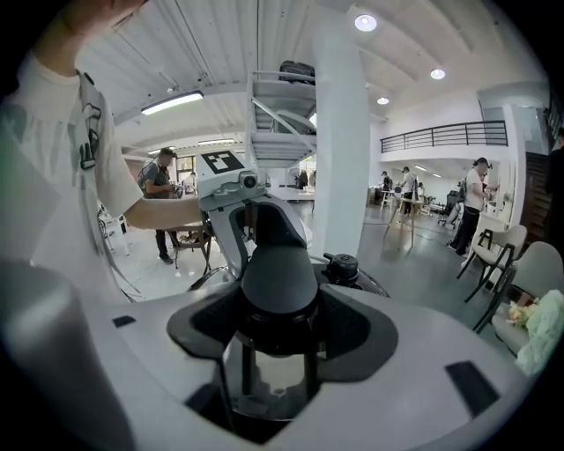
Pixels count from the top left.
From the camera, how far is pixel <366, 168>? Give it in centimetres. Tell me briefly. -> It's about 63.0 cm away.
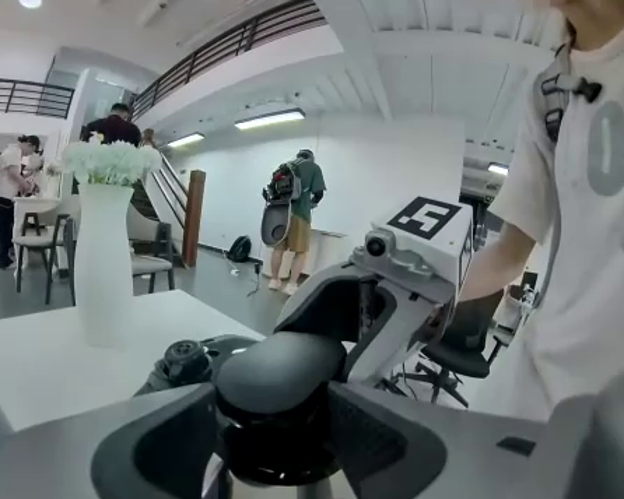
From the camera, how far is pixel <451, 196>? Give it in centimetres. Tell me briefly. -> It's about 242.4 cm away.
